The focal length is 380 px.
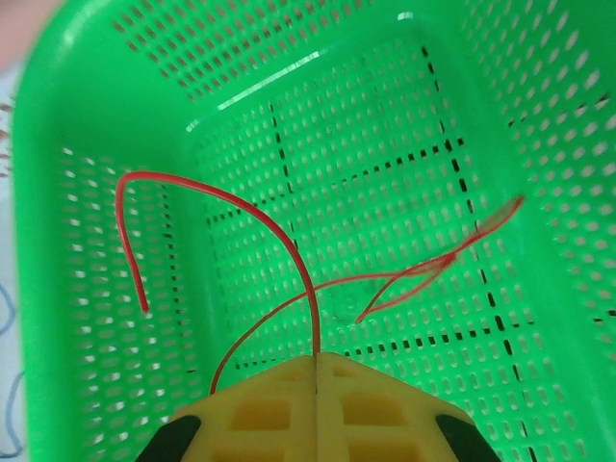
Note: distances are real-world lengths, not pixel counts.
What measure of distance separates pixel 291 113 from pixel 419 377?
0.567 feet

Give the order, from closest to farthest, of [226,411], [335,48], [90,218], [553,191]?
[226,411]
[553,191]
[90,218]
[335,48]

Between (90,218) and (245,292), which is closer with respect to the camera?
(90,218)

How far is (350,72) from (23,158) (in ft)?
0.62

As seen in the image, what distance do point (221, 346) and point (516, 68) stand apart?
218 millimetres

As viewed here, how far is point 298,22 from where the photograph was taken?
8.62 inches

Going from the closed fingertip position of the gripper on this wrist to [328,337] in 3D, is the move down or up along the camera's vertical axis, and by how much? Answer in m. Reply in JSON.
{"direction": "down", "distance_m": 0.024}

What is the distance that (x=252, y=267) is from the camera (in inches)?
9.49

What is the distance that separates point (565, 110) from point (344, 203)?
0.12 m

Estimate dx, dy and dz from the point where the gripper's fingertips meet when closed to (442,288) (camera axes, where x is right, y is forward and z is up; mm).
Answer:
(67, 101, 7)

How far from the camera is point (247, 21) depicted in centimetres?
21.4

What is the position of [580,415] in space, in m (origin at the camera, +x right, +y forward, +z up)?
(0.119, 0.163, -0.078)

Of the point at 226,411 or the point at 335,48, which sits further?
the point at 335,48

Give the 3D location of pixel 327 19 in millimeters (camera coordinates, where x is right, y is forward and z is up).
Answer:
(12, 219, 125)

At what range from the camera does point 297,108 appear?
241 mm

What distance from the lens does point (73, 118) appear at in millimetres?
218

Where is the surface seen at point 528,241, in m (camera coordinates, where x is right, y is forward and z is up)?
(0.104, 0.177, -0.003)

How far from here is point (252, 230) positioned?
0.24 meters

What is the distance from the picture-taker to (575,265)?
156 millimetres

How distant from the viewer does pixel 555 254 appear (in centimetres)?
16.7

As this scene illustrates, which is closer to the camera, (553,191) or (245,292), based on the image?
(553,191)

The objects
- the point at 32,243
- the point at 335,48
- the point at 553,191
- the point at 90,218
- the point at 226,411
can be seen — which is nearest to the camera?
the point at 226,411

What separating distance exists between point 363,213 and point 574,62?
117mm

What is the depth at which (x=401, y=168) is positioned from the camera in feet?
0.69

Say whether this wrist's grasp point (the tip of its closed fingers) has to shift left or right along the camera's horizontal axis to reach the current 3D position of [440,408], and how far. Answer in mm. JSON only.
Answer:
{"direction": "right", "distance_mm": 21}

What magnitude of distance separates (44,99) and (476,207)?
240mm

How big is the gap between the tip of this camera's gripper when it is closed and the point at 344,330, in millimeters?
123
